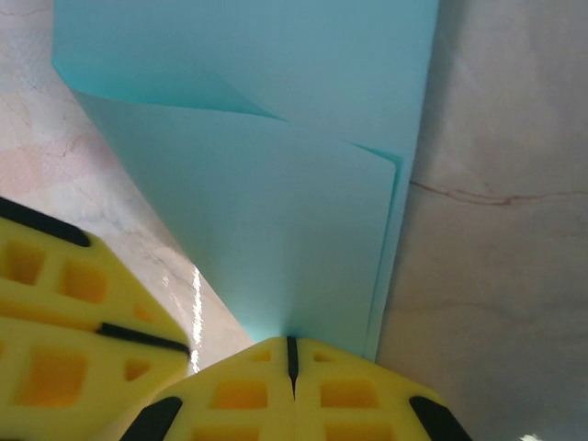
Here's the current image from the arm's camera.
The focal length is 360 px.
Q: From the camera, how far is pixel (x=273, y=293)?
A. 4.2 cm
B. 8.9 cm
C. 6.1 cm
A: B
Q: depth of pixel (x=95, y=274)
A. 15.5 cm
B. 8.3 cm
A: B
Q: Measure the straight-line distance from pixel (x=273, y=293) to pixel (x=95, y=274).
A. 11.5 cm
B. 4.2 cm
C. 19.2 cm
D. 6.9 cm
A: B
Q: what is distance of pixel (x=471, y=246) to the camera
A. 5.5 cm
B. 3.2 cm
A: A
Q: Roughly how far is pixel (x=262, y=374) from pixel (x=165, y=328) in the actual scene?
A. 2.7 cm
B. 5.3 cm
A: A
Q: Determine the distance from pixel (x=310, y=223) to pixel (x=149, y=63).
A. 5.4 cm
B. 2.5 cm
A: A
